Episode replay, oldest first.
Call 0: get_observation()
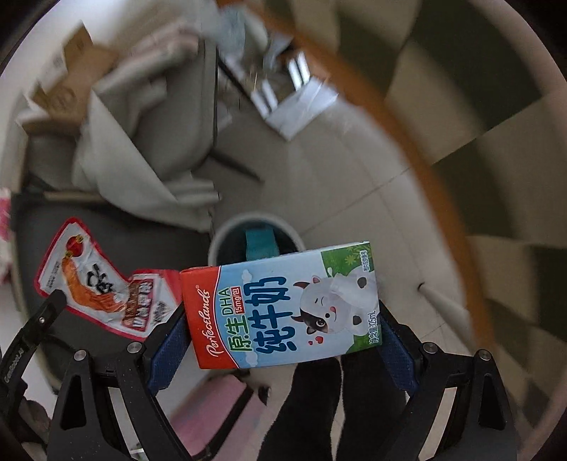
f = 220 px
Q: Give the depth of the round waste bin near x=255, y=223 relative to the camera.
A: 52.1 cm
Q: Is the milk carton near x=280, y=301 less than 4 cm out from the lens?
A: no
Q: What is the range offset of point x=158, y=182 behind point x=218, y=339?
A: 28.8 cm
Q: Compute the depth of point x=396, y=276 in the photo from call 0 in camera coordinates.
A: 64.7 cm
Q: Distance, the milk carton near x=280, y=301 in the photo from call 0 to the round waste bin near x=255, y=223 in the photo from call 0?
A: 43.9 cm
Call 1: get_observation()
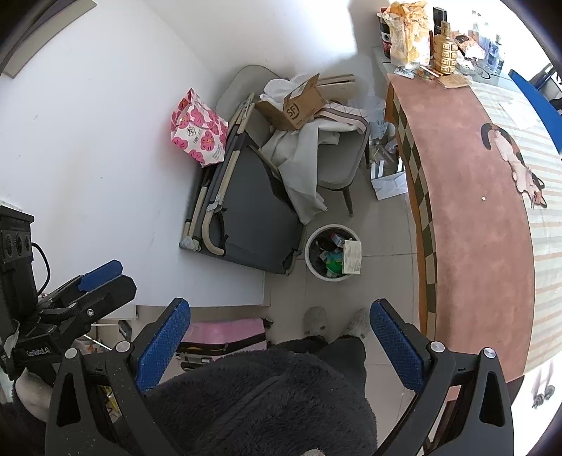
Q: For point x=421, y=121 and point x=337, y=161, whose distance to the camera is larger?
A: point x=337, y=161
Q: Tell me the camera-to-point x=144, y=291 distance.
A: 48.7 cm
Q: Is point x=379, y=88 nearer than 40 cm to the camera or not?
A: no
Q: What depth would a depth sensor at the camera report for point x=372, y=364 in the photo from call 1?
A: 87.5 cm
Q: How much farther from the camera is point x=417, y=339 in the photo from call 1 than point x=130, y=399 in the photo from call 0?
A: 3.0 cm
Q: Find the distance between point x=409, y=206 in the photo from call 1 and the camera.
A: 102.6 cm
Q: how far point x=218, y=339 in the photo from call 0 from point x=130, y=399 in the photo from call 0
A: 5.2 cm
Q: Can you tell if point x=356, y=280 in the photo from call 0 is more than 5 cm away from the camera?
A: yes
